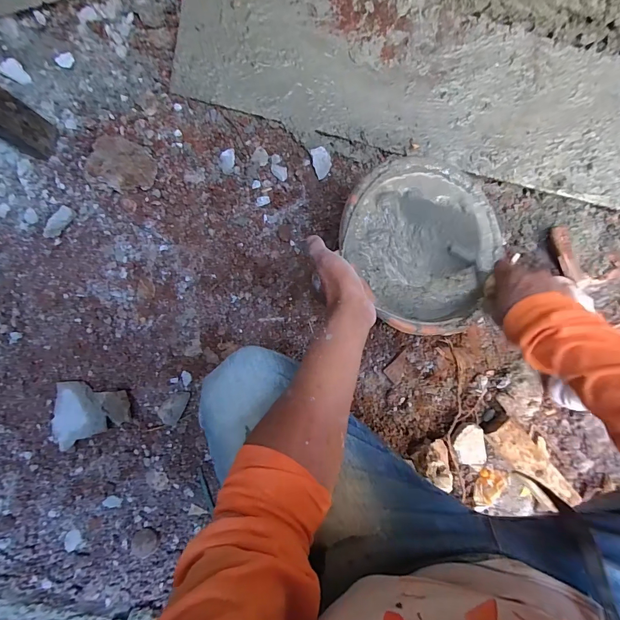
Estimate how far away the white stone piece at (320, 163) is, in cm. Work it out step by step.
Opposite edges: (316, 147), (326, 177)
Actual size ≈ 5.6 cm
Size in the image = √((326 - 316)² + (177 - 147)²) = 32 px
Focal length ≈ 350 px
Distance = focal length × actual size / size in the image = 350 × 5.6 / 32 = 61.2 cm
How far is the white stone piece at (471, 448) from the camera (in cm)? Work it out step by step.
Opposite edges: (473, 424), (473, 467)
Actual size ≈ 8.0 cm
Size in the image = 467 - 424 = 43 px
Distance = focal length × actual size / size in the image = 350 × 8.0 / 43 = 65.1 cm
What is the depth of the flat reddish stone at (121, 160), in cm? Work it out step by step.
Opposite edges: (89, 154), (154, 182)
Actual size ≈ 11.7 cm
Size in the image = √((154 - 89)² + (182 - 154)²) = 71 px
Distance = focal length × actual size / size in the image = 350 × 11.7 / 71 = 57.7 cm
